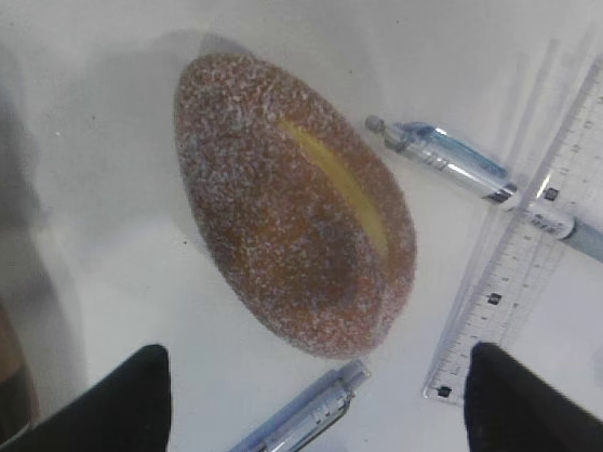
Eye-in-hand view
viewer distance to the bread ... 6 in
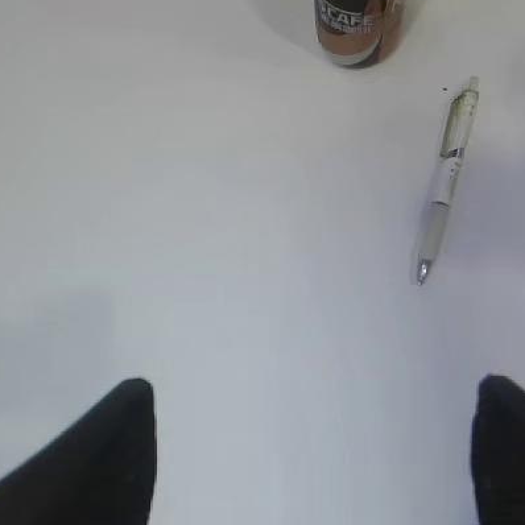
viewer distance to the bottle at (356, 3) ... 15 in
